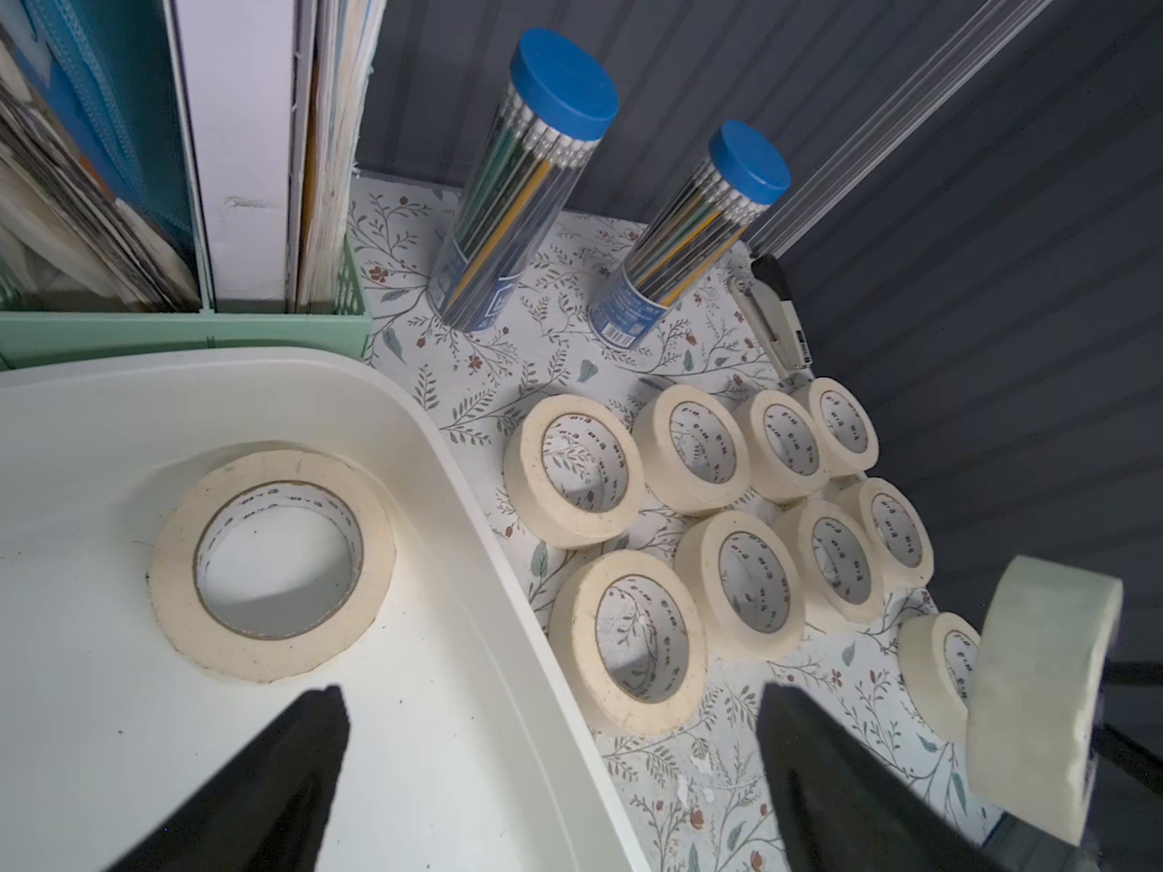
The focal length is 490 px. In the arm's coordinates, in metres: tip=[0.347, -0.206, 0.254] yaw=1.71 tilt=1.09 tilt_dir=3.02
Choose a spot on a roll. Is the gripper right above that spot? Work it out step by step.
Roll: at (626, 634)
Spot straight below the gripper: (363, 745)
Offset right in the picture ≈ 0.184 m
Offset up in the picture ≈ 0.070 m
Picture right, in the arm's axes = (cos(yaw), sin(yaw)) = (cos(1.71), sin(1.71)) = (-0.139, 0.990)
Picture up, in the arm's axes = (-sin(yaw), cos(yaw)) = (-0.990, -0.139)
Move = offset right · picture right + offset up · picture up = 0.184 · (-0.139, 0.990) + 0.070 · (-0.990, -0.139) = (-0.095, 0.172) m
Goal = tip + move = (0.347, -0.206) + (-0.095, 0.172) = (0.252, -0.034) m
Distance to move = √((-0.095)² + 0.172²) = 0.196 m
Lined up (within 0.02 m)? 0.196 ≥ 0.02, so no
